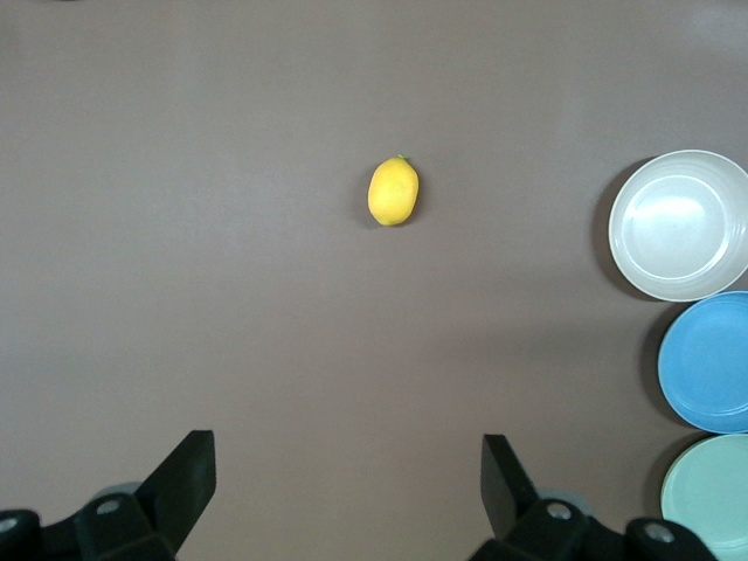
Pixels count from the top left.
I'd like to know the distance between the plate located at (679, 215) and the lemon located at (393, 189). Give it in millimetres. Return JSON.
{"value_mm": 386}
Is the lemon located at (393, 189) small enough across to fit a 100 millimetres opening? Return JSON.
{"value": true}
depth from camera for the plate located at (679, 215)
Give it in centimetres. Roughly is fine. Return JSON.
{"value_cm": 60}
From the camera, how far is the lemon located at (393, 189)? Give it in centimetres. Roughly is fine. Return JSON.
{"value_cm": 56}
